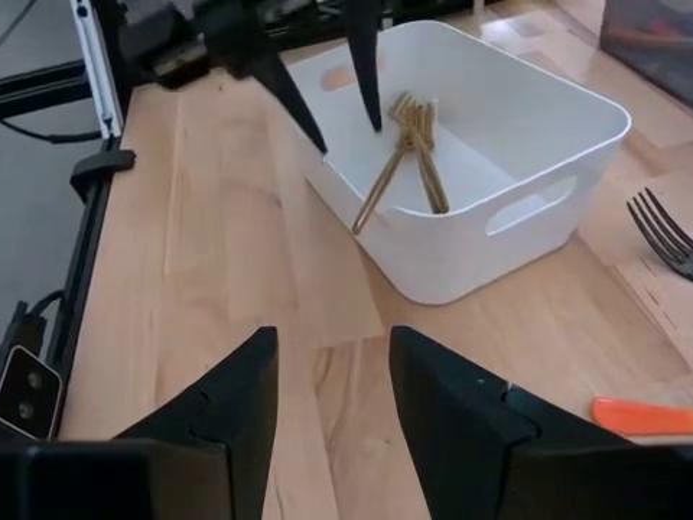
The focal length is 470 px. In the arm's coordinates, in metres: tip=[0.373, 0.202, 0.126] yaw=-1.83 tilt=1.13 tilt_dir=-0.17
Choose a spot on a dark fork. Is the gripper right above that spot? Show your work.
Dark fork: pixel (685, 249)
Where the gripper would land: (379, 516)
Gap right in the image ≈ 0.195 m
Gap up in the image ≈ 0.132 m
Image right, in the arm's axes = (cos(yaw), sin(yaw)) = (cos(-1.83), sin(-1.83)) = (-0.256, -0.967)
Image up, in the arm's axes = (-sin(yaw), cos(yaw)) = (0.967, -0.256)
Move = gap right × image right + gap up × image up = 0.195 × (-0.256, -0.967) + 0.132 × (0.967, -0.256) = (0.078, -0.222) m
Target = tip + move = (0.373, 0.202) + (0.078, -0.222) = (0.451, -0.020) m
Length of the move = √(0.078² + (-0.222)²) = 0.235 m
Lined up (within 0.02 m)? 0.235 ≥ 0.02, so no
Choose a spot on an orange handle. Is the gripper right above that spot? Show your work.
Orange handle: pixel (674, 419)
Where the gripper would land: (379, 516)
Gap right in the image ≈ 0.139 m
Gap up in the image ≈ 0.034 m
Image right, in the arm's axes = (cos(yaw), sin(yaw)) = (cos(-1.83), sin(-1.83)) = (-0.256, -0.967)
Image up, in the arm's axes = (-sin(yaw), cos(yaw)) = (0.967, -0.256)
Move = gap right × image right + gap up × image up = 0.139 × (-0.256, -0.967) + 0.034 × (0.967, -0.256) = (-0.003, -0.143) m
Target = tip + move = (0.373, 0.202) + (-0.003, -0.143) = (0.370, 0.059) m
Length of the move = √((-0.003)² + (-0.143)²) = 0.143 m
Lined up (within 0.02 m)? 0.143 ≥ 0.02, so no
